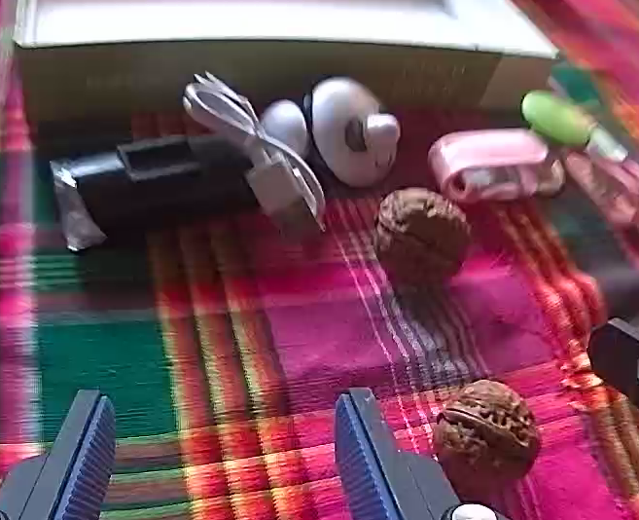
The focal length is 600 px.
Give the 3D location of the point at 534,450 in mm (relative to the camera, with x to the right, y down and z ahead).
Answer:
(59, 50, 148)

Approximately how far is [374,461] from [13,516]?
0.06 metres

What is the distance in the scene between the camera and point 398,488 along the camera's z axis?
8.7 centimetres

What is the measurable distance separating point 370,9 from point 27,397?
273mm

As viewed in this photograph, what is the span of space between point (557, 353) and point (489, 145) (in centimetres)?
8.2

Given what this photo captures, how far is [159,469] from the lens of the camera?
0.465ft

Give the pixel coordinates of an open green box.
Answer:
(274,18)

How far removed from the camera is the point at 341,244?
0.20 metres

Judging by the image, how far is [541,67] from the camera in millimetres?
266

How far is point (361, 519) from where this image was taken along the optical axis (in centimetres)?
9.8

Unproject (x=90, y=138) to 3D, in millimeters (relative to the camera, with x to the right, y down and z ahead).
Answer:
(-85, -46, 210)

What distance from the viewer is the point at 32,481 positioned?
8.1 cm

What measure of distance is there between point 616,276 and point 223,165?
0.527 ft

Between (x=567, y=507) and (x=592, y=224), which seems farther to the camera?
(x=592, y=224)

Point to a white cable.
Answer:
[260,155]

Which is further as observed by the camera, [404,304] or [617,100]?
[617,100]

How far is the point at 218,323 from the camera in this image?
0.17m

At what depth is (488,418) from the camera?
147 millimetres

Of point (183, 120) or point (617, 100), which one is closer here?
point (183, 120)
